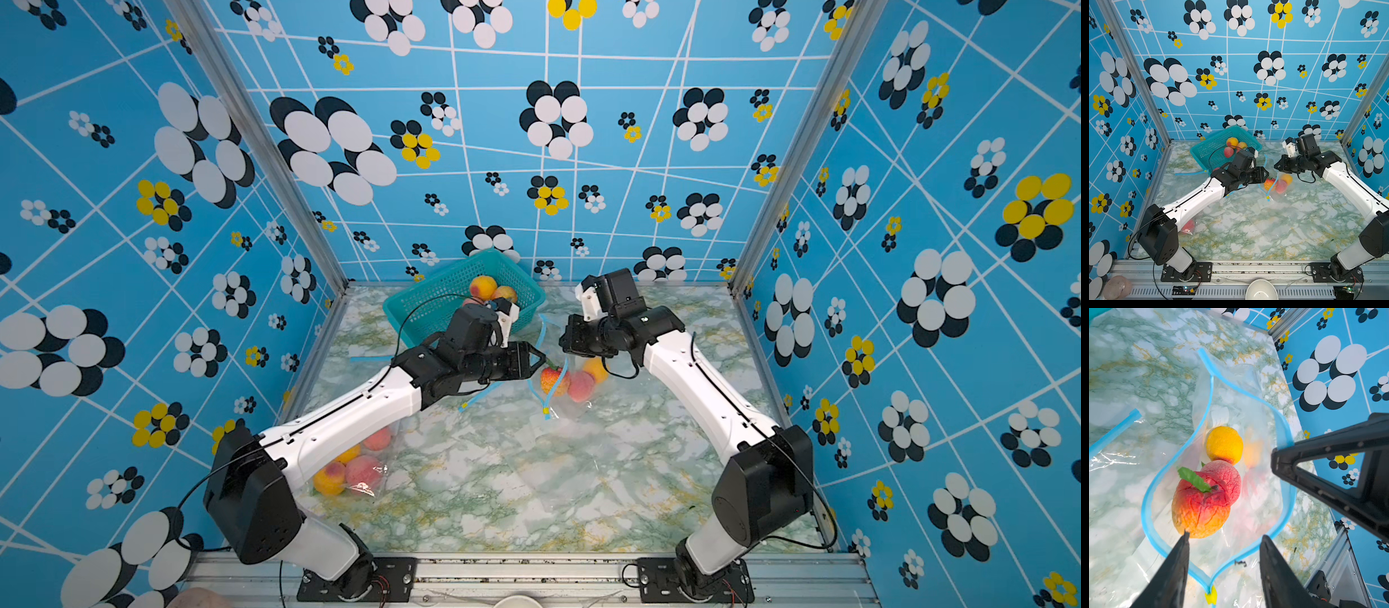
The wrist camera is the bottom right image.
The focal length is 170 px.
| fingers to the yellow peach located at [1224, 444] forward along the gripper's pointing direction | 0.178 m |
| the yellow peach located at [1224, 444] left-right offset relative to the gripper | right 0.005 m |
